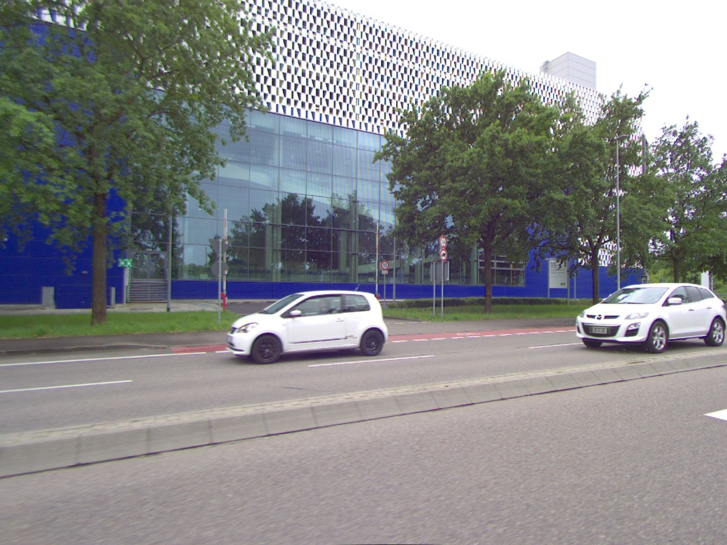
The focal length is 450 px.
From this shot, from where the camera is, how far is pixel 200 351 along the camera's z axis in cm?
1084

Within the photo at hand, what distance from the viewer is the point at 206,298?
37249 millimetres

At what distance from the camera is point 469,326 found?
17913 millimetres

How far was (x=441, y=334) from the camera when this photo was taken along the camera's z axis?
14646 millimetres

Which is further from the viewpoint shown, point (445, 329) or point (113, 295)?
point (113, 295)

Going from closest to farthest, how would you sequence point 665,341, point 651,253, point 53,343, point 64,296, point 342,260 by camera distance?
point 665,341 → point 53,343 → point 64,296 → point 651,253 → point 342,260

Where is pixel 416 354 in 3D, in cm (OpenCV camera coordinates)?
(117, 171, 974)

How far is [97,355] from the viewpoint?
10371 mm

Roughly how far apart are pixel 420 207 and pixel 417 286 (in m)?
24.4

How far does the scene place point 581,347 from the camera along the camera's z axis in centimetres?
1051

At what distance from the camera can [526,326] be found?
17277mm

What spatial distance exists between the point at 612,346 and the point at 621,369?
14.0 ft

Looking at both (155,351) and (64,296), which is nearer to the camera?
(155,351)

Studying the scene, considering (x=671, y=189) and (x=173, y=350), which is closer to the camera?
(x=173, y=350)

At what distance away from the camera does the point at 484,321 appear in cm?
1943

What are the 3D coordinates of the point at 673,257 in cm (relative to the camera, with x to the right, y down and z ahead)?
(2553, -123, 3518)

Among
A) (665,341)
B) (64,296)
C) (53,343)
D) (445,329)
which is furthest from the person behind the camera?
(64,296)

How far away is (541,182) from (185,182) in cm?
1744

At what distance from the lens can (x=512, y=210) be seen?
21.4m

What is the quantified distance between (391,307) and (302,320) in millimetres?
2242

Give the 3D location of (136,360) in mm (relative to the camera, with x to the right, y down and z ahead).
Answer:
(-4592, 1724, 9441)

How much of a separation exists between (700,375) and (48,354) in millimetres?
13156

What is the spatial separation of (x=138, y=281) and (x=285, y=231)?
981 inches
